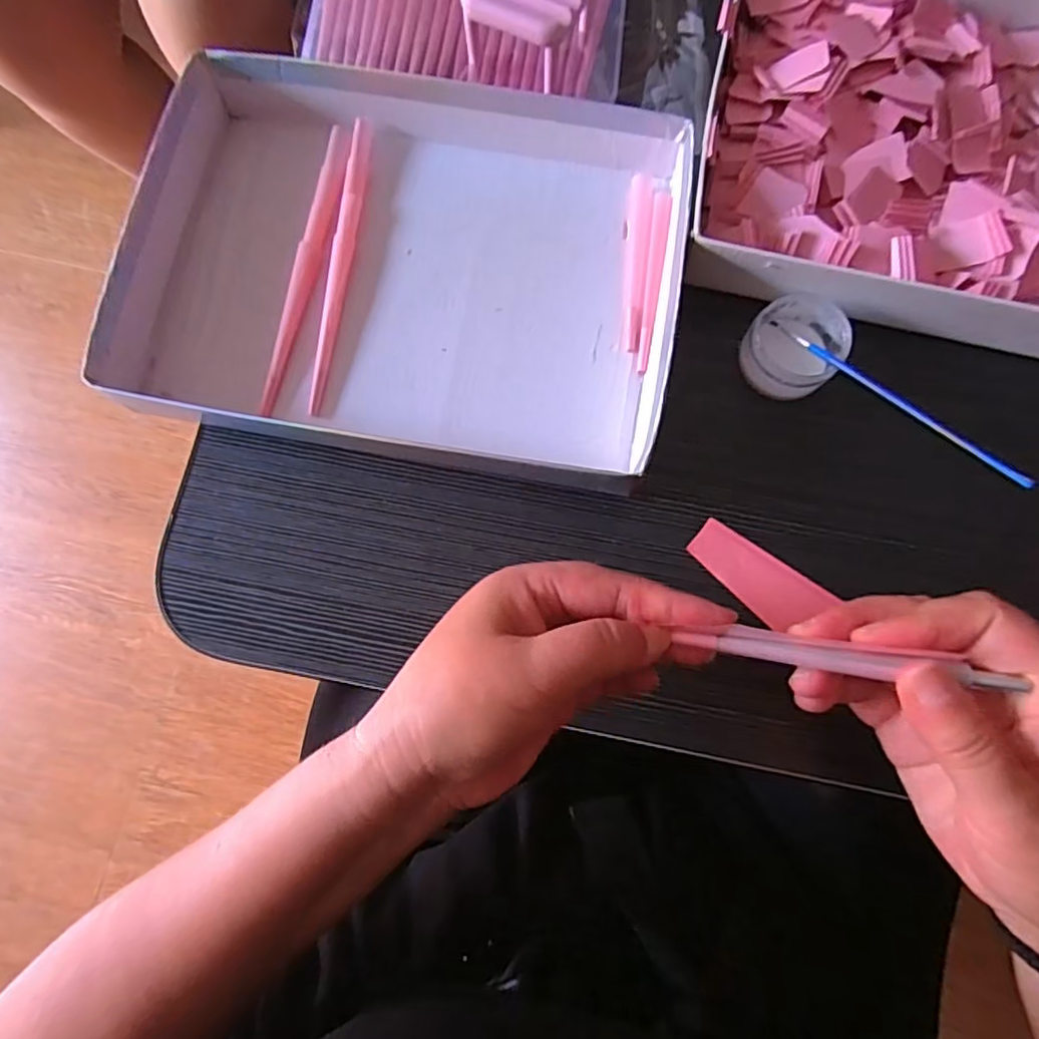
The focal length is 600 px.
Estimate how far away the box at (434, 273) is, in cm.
34.3
